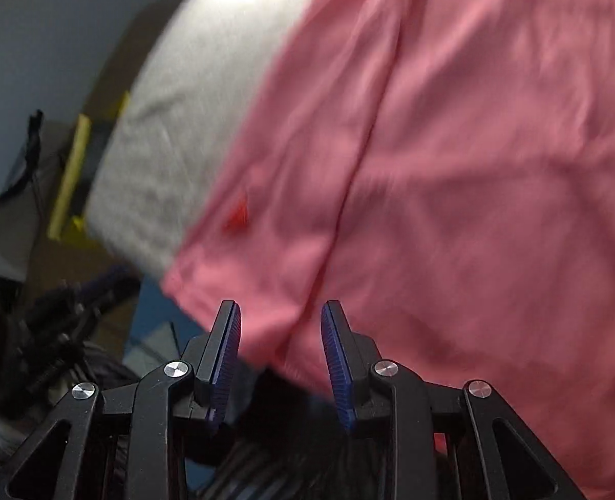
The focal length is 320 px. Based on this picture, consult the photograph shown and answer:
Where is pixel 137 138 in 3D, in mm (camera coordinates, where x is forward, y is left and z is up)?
(332, 209, 137)

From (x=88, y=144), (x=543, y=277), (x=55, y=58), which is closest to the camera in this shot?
(x=543, y=277)

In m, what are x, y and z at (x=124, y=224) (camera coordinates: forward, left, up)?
(0.290, 0.191, 0.025)

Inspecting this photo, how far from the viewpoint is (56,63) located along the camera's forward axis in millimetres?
1442

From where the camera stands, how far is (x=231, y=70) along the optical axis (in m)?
0.242

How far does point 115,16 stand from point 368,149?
270.7 cm

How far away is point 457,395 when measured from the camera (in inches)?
2.73

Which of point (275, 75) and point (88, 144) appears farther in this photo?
point (88, 144)

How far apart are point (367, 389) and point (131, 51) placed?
7.590 feet

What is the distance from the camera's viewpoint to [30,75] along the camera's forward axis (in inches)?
51.85

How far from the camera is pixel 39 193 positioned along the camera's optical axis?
1.730 m

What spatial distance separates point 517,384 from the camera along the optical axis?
11.8 centimetres

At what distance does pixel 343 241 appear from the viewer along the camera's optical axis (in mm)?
145

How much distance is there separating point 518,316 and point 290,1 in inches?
11.72

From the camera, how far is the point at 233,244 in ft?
0.605

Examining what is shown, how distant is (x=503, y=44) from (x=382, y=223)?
0.377 feet

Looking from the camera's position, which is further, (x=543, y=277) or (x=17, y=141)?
(x=17, y=141)

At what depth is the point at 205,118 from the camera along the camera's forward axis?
245 millimetres

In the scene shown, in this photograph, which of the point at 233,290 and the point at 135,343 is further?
the point at 135,343

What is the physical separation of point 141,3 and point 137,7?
0.146ft

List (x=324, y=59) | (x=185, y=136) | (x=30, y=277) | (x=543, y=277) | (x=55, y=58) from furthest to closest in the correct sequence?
1. (x=30, y=277)
2. (x=55, y=58)
3. (x=185, y=136)
4. (x=324, y=59)
5. (x=543, y=277)

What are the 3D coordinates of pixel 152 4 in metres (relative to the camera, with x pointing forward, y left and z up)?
(1.706, 1.183, 1.932)

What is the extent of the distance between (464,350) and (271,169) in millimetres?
143
